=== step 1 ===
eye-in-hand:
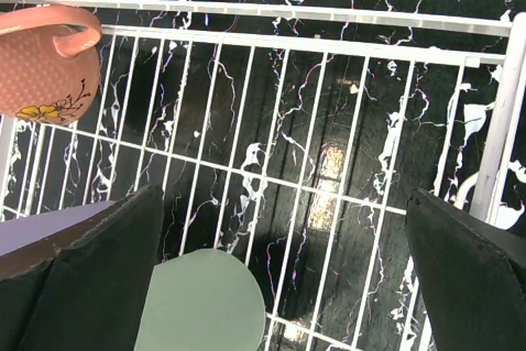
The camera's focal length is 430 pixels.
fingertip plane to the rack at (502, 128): 0.6 centimetres.
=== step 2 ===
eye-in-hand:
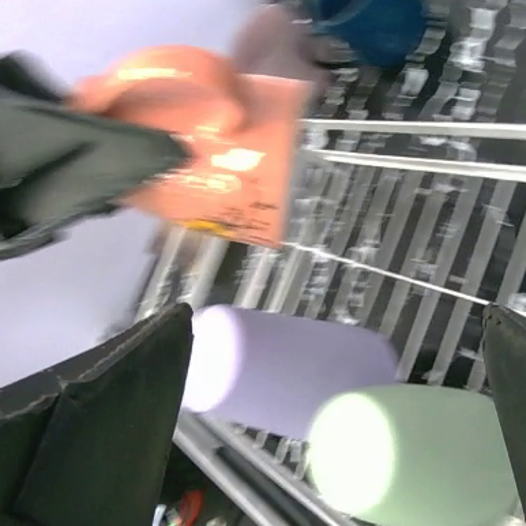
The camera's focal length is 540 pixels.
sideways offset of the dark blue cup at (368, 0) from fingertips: Right 2.9 centimetres.
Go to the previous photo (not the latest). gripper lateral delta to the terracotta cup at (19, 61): Left 17.9 centimetres.
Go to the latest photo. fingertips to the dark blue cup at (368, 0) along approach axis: 38.0 centimetres.
